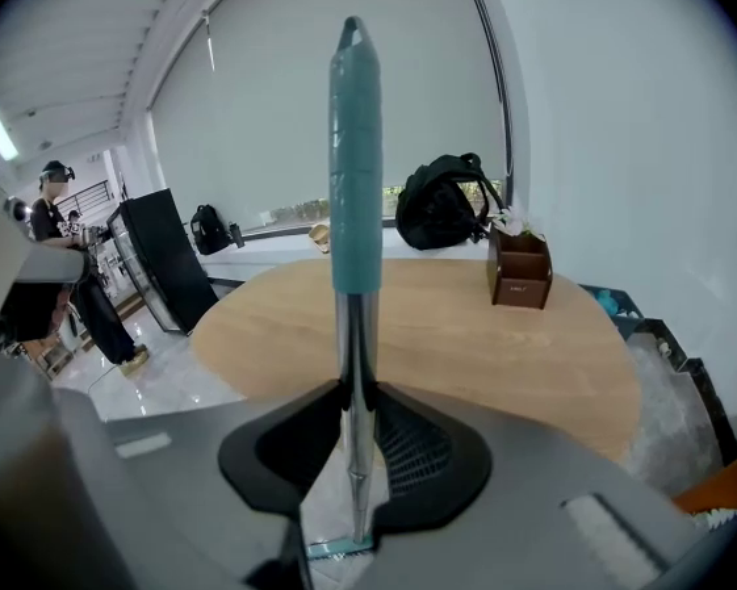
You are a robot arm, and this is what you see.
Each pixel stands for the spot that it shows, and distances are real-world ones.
What's the straight distance from the spot at pixel (195, 192) over to the spot at pixel (209, 147)? Tell me briefly. roughly 631 millimeters
depth check: the spot at pixel (447, 117) beyond the spot at pixel (314, 174)? no
Which of the spot at pixel (195, 192) and the spot at pixel (312, 191) is the camera farther from? Answer in a sentence. The spot at pixel (195, 192) is farther.
Which would the camera see as farther away: the spot at pixel (209, 147) or the spot at pixel (344, 235)? Tell me briefly. The spot at pixel (209, 147), by depth.
Checking: how far is the spot at pixel (208, 300) from my camera right now? Tell me briefly. Close to 1370 millimeters.
Please determine how far apart the spot at pixel (314, 174) and the spot at pixel (447, 117) are. Answer in a sentence. I'd say 764 millimeters.
